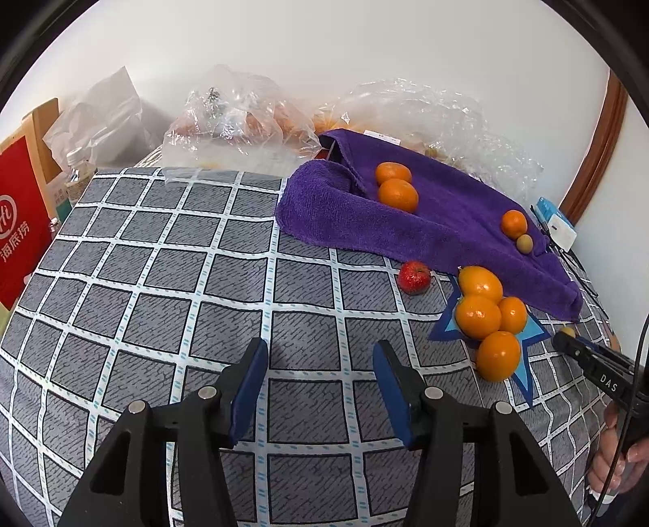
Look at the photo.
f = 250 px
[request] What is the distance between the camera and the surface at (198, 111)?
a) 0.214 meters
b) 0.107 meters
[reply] a)
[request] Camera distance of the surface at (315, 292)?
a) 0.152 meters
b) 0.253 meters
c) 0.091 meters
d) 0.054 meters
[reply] a)
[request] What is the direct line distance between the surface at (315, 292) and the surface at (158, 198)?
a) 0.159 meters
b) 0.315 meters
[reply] a)
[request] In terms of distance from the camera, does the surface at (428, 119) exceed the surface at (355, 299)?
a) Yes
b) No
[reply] a)
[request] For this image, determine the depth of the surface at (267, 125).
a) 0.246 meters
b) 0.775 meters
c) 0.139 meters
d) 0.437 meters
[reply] a)
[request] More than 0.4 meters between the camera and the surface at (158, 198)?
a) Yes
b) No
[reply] b)
